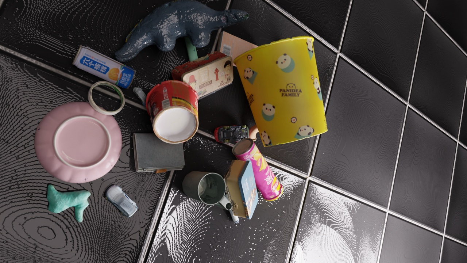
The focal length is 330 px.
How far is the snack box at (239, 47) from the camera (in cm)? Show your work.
Opposite edges: (221, 32), (256, 47)
Actual size ≈ 11.8 cm
Size in pixels = √((256 - 221)² + (47 - 32)²) = 38 px
Depth = focal length × actual size / size in pixels = 330 × 11.8 / 38 = 102.5 cm
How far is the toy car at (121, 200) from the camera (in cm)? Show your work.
Opposite edges: (108, 187), (134, 213)
Actual size ≈ 9.1 cm
Size in pixels = √((134 - 108)² + (213 - 187)²) = 37 px
Depth = focal length × actual size / size in pixels = 330 × 9.1 / 37 = 81.2 cm
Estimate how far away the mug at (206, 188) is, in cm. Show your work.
Opposite edges: (182, 190), (232, 204)
Actual size ≈ 14.0 cm
Size in pixels = √((232 - 182)² + (204 - 190)²) = 52 px
Depth = focal length × actual size / size in pixels = 330 × 14.0 / 52 = 88.8 cm
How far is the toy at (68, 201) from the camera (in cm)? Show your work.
Opposite edges: (46, 197), (88, 204)
Actual size ≈ 9.7 cm
Size in pixels = √((88 - 46)² + (204 - 197)²) = 43 px
Depth = focal length × actual size / size in pixels = 330 × 9.7 / 43 = 74.4 cm
